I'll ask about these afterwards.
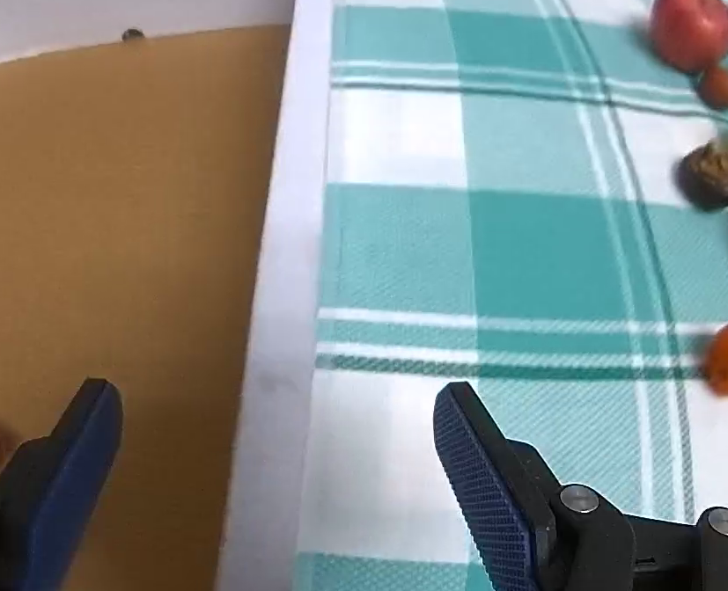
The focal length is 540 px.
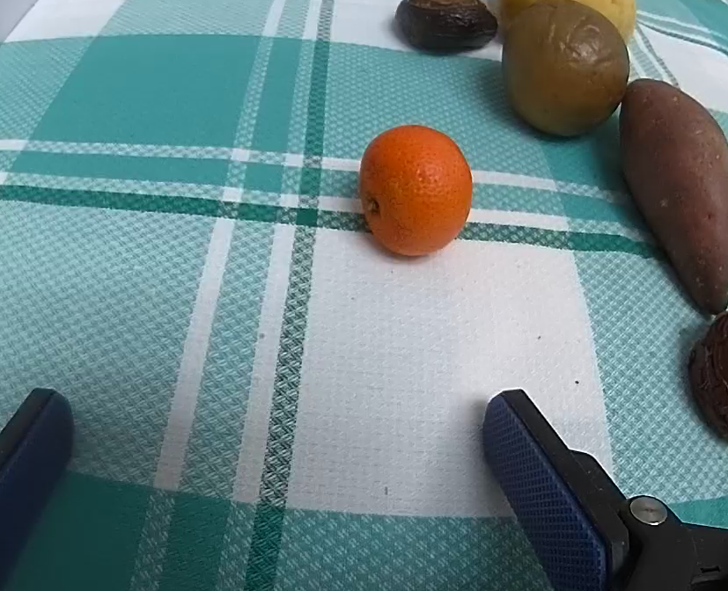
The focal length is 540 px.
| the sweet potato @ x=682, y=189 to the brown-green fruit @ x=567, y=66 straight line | 5.4 cm |
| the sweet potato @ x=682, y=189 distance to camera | 14.1 cm |
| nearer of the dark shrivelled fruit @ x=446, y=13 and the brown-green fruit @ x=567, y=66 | the brown-green fruit |
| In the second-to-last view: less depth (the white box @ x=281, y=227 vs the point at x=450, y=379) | the white box @ x=281, y=227 |
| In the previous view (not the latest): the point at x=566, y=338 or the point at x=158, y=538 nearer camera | the point at x=158, y=538 |
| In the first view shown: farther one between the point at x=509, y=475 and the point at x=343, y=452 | the point at x=343, y=452 |
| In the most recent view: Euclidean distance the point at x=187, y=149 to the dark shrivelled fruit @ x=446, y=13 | 11.3 cm |
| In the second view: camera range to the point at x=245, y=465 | 10.9 cm |
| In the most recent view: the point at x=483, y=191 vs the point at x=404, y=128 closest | the point at x=404, y=128 |
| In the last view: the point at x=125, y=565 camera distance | 9.3 cm |
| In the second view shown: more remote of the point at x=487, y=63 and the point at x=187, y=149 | the point at x=487, y=63 |
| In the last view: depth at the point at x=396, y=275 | 14.1 cm |
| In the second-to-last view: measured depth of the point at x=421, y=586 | 18.3 cm |
